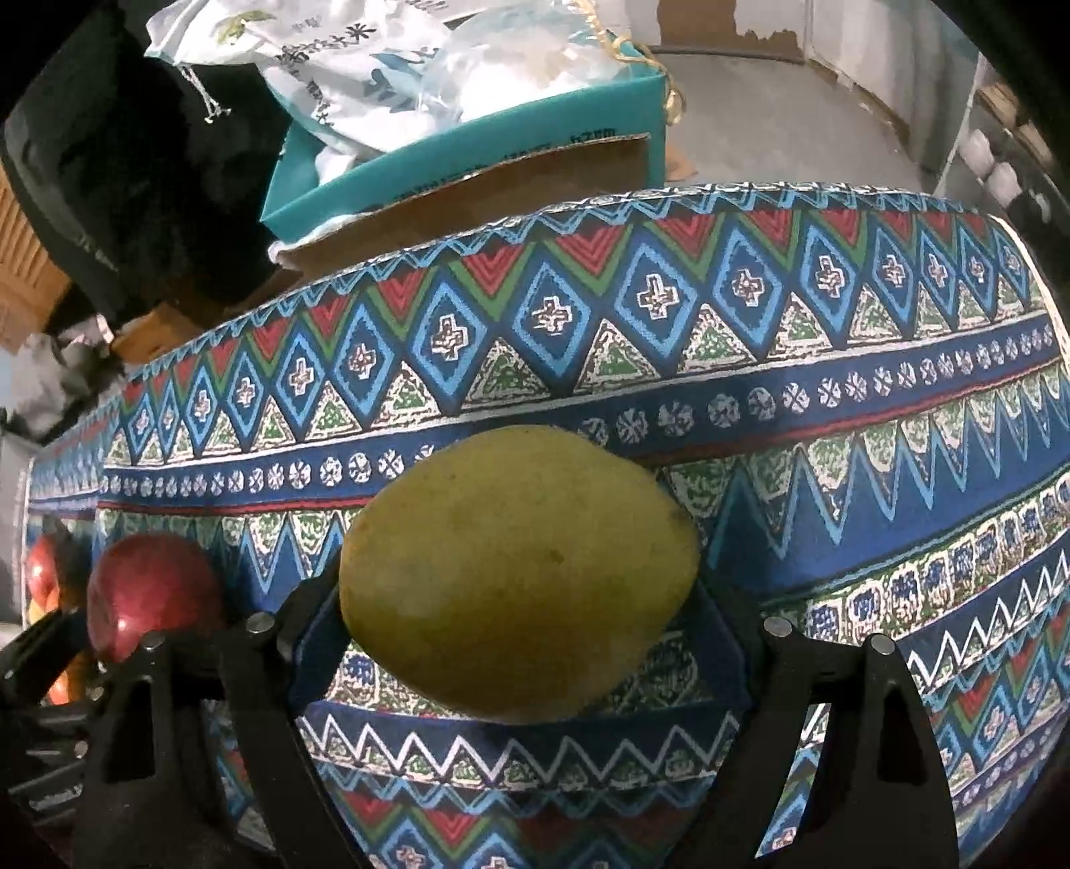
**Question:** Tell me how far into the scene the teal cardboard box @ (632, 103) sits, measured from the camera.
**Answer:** ~0.232m.

